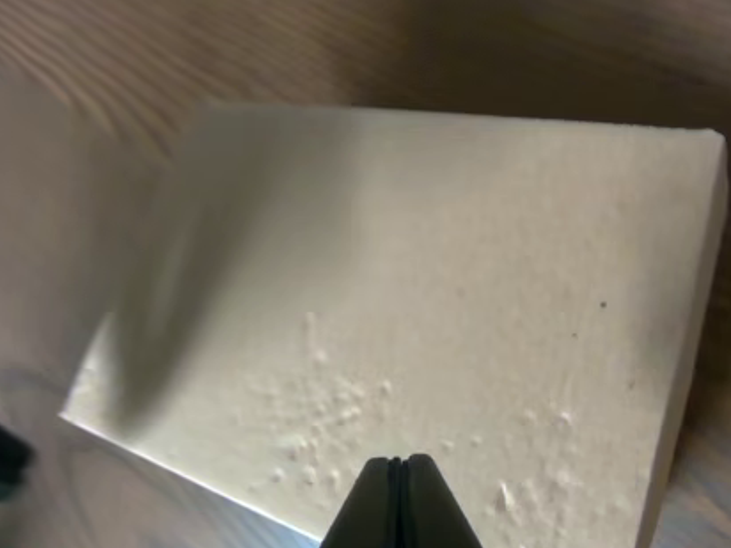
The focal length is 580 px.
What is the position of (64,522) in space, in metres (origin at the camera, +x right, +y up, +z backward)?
(-0.215, -0.178, -0.421)

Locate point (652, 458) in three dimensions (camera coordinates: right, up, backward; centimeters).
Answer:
(7.4, -4.8, -14.3)

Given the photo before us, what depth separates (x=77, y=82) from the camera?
17.69 inches

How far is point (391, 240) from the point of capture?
0.637ft

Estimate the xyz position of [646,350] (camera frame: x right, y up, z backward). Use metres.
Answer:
(0.076, -0.021, -0.149)

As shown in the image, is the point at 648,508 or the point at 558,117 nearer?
the point at 648,508

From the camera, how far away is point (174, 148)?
39.1 cm

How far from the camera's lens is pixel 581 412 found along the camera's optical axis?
0.154m

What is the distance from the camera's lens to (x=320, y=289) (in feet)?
0.658

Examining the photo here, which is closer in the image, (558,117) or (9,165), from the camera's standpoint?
(558,117)

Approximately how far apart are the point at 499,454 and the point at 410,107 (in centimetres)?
20.0

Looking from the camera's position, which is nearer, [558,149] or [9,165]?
[558,149]

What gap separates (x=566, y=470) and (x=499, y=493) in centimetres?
2.0

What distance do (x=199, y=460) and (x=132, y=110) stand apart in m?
0.301

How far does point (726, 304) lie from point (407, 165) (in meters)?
0.143

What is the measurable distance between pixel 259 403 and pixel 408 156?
98 mm

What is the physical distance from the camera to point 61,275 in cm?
44.2

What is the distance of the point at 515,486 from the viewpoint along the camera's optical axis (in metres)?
0.158

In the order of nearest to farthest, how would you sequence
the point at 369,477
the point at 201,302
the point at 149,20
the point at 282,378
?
the point at 369,477 < the point at 282,378 < the point at 201,302 < the point at 149,20

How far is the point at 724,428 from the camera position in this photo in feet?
0.723

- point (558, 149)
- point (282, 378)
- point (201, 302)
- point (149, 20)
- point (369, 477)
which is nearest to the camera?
point (369, 477)

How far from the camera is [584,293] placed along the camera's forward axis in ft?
0.527

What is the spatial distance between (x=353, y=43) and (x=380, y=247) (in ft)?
0.580
